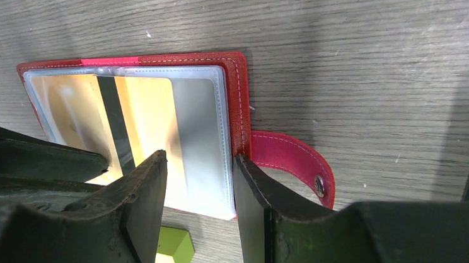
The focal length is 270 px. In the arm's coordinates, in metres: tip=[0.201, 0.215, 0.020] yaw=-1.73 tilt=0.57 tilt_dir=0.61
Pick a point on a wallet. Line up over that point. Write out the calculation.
Wallet: at (275, 150)
Where the gripper would land: (201, 157)
Error right in the picture ≈ 0.037 m
Error up in the picture ≈ 0.009 m
Picture right, in the arm's axes = (cos(yaw), sin(yaw)) = (cos(-1.73), sin(-1.73)) = (-0.159, -0.987)
Picture up, in the arm's axes = (-sin(yaw), cos(yaw)) = (0.987, -0.159)
Move = error right × picture right + error up × picture up = 0.037 × (-0.159, -0.987) + 0.009 × (0.987, -0.159) = (0.003, -0.038) m
Target = tip + move = (0.201, 0.215) + (0.003, -0.038) = (0.204, 0.177) m
Length of the move = √(0.003² + (-0.038)²) = 0.038 m
Lined up already (within 0.02 m)? 0.038 ≥ 0.02, so no
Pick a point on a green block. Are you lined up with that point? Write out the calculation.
Green block: at (174, 255)
Where the gripper would land: (201, 157)
Error right in the picture ≈ -0.017 m
Error up in the picture ≈ -0.080 m
Picture right, in the arm's axes = (cos(yaw), sin(yaw)) = (cos(-1.73), sin(-1.73)) = (-0.159, -0.987)
Picture up, in the arm's axes = (-sin(yaw), cos(yaw)) = (0.987, -0.159)
Move = error right × picture right + error up × picture up = -0.017 × (-0.159, -0.987) + (-0.080) × (0.987, -0.159) = (-0.076, 0.029) m
Target = tip + move = (0.201, 0.215) + (-0.076, 0.029) = (0.125, 0.244) m
Length of the move = √((-0.076)² + 0.029²) = 0.081 m
Lined up (within 0.02 m)? 0.081 ≥ 0.02, so no
